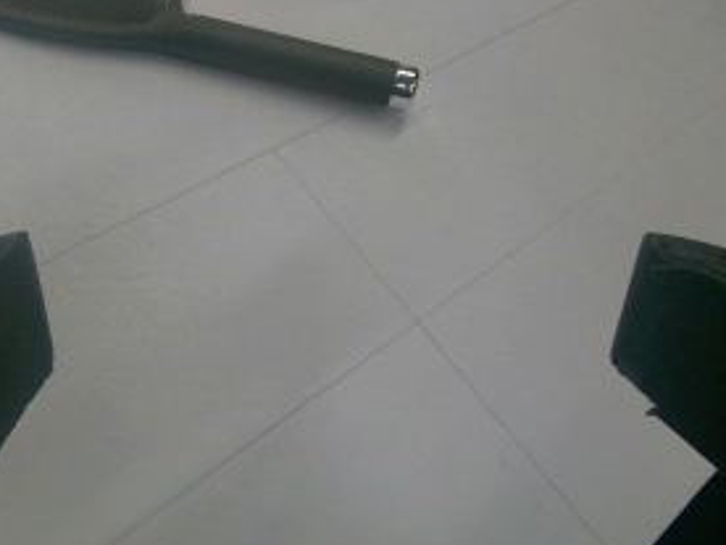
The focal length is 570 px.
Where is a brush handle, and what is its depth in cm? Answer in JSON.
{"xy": [235, 48], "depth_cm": 24.1}
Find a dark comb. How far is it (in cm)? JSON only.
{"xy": [124, 19], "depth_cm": 24.5}
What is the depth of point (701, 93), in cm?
29.5
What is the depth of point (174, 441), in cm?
18.3
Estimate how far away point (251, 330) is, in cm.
20.3
